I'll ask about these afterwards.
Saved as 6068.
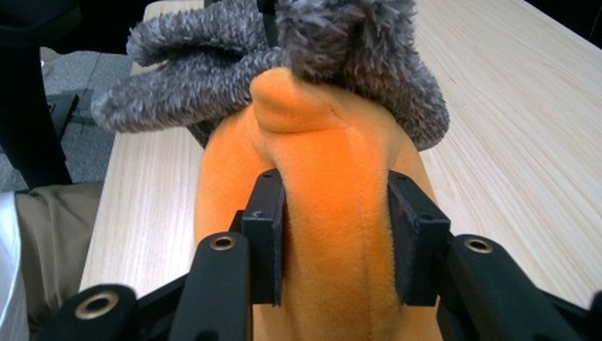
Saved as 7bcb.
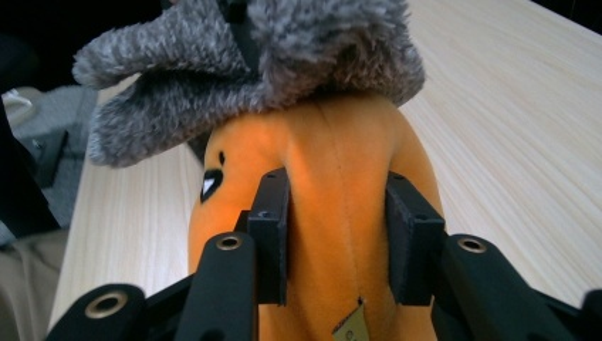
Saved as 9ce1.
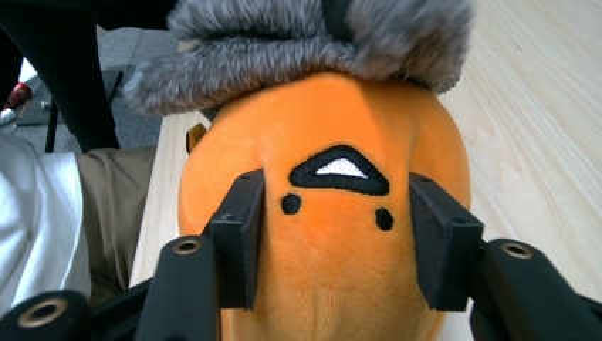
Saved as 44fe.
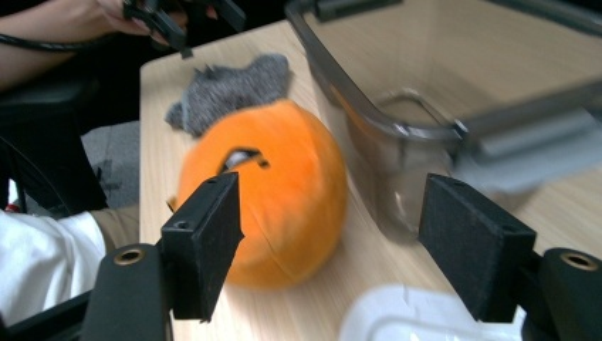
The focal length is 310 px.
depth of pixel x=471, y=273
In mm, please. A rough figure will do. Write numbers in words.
Seventy-six millimetres.

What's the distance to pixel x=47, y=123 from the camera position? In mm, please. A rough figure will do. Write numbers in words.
Four hundred forty-nine millimetres.

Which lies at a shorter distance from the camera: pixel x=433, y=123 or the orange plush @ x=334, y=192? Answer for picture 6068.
The orange plush @ x=334, y=192.

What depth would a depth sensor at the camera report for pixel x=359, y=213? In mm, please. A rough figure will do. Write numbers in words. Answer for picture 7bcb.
Eighty-two millimetres.

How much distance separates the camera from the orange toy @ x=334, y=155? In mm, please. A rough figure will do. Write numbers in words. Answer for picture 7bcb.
Eighty-five millimetres.

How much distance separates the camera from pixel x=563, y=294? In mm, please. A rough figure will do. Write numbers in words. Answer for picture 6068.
One hundred ninety-five millimetres.

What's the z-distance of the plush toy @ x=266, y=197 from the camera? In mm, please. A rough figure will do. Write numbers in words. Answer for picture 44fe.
One hundred sixty-four millimetres.

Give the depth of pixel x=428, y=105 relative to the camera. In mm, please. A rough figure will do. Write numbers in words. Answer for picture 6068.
One hundred thirteen millimetres.

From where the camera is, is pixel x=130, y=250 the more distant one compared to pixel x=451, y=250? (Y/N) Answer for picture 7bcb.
Y.

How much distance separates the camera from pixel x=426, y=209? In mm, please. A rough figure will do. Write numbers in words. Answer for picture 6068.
Seventy-five millimetres.

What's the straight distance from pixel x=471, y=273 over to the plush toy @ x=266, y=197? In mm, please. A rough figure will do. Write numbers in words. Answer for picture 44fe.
One hundred seven millimetres.

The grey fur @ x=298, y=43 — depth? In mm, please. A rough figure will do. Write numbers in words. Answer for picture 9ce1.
One hundred fifteen millimetres.

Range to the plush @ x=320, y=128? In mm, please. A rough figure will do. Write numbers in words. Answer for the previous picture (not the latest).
Ninety-one millimetres.

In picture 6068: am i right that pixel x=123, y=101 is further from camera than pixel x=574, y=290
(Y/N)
N.

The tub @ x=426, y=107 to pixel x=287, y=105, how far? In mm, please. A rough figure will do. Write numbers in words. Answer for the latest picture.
Two hundred three millimetres.

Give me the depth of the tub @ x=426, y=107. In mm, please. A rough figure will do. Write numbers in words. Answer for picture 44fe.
Three hundred fifty-four millimetres.

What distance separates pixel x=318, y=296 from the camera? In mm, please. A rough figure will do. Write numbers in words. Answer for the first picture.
Eighty-three millimetres.

